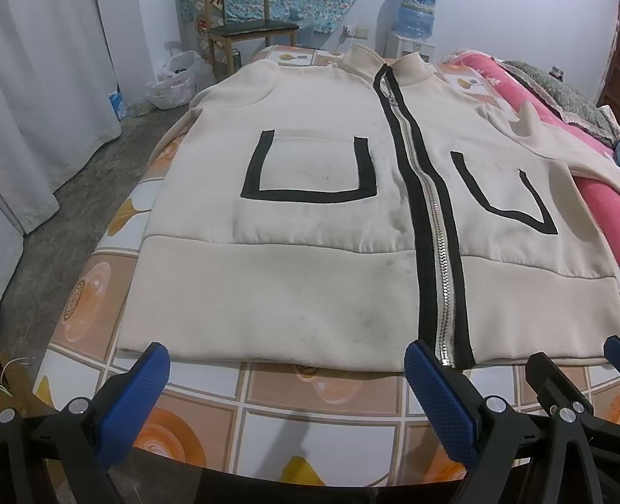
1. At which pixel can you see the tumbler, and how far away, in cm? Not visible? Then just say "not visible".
not visible
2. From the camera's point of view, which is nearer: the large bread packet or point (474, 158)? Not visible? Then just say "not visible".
not visible
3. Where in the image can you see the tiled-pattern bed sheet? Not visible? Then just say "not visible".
(324, 390)
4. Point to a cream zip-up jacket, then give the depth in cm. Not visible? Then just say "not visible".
(319, 256), 21.4 centimetres
